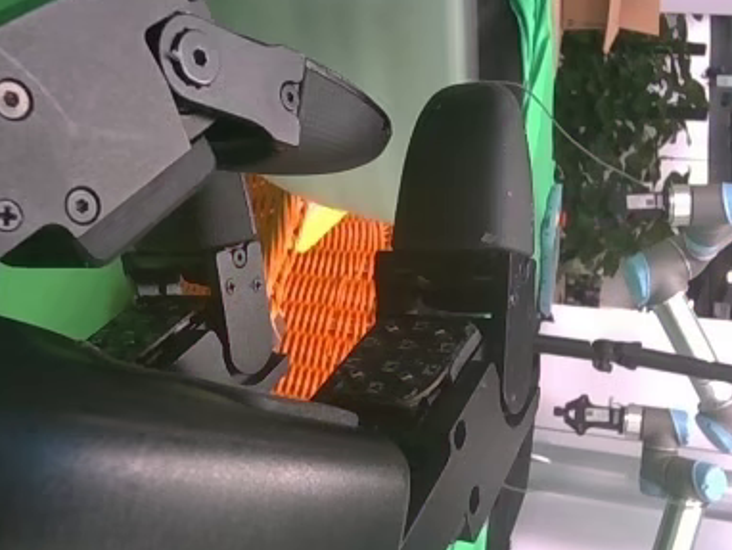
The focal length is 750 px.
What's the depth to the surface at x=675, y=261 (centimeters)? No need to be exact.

163 centimeters

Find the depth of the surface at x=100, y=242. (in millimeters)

118 millimeters

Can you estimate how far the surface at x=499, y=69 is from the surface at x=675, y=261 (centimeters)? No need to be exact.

69 centimeters

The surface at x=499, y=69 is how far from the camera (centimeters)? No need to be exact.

123 centimeters

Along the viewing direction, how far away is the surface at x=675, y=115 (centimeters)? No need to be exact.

457 centimeters

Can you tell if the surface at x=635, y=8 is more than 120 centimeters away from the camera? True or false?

true

